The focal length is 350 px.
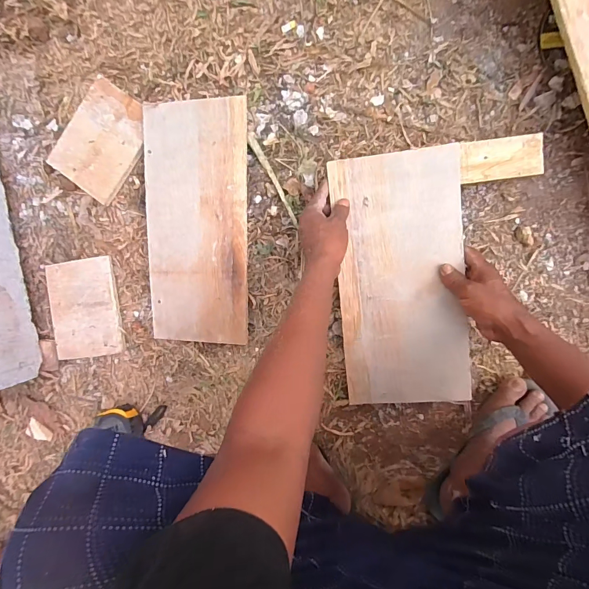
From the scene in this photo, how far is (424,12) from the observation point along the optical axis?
54.8 cm

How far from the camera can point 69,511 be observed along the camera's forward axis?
0.243 meters

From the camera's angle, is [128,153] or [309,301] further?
[128,153]

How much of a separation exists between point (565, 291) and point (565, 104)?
27.6cm

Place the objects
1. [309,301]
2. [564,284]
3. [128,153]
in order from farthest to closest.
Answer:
[128,153]
[564,284]
[309,301]

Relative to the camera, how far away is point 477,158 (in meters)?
0.509

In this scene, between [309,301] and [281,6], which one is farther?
[281,6]

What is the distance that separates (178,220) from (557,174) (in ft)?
1.971

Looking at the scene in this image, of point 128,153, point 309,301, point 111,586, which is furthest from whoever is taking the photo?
point 128,153

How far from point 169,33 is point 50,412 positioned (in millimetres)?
742

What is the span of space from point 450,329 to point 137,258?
55.1 cm

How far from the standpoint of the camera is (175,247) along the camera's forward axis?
0.614 meters

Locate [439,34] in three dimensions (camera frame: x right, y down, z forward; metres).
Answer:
(0.223, -0.400, 0.546)

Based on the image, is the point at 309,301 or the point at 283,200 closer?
the point at 309,301

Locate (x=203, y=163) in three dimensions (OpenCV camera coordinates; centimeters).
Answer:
(-15.0, -21.4, 58.2)

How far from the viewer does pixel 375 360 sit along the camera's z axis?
1.846 ft

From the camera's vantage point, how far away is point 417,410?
1.941 ft

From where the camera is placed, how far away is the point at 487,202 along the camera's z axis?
1.806 ft

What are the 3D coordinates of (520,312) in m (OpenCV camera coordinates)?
(0.274, 0.022, 0.431)

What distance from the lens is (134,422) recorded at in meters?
0.659

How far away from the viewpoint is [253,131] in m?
0.582

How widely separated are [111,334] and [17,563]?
47.4cm

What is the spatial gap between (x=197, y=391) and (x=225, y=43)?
605mm
